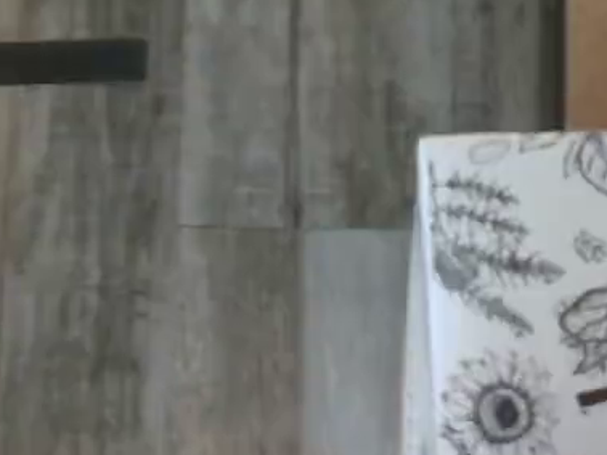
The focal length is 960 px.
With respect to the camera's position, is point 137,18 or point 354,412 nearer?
point 354,412

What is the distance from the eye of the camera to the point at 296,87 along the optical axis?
410mm

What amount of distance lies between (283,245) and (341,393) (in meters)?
0.065

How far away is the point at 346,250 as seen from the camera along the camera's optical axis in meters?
0.400

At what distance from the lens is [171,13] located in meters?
0.420

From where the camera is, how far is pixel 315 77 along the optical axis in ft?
1.342

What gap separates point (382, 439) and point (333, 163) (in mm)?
114

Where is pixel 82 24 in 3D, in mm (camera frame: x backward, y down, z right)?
(-425, -87, -94)

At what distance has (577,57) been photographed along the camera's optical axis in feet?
1.060

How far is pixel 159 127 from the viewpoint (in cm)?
41.6

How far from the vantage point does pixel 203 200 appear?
0.410 m

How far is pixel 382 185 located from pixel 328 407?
9.3 cm

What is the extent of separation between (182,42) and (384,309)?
0.143 meters

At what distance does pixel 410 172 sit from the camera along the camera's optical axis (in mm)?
400

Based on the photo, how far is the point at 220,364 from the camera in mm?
401

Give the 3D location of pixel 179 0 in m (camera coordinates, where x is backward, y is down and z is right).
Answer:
(-0.420, -0.097, -0.053)

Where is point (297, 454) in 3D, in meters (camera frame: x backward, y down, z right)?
(-0.394, 0.090, -0.002)

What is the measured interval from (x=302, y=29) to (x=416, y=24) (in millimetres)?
49

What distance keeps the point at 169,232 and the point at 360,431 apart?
0.372 ft
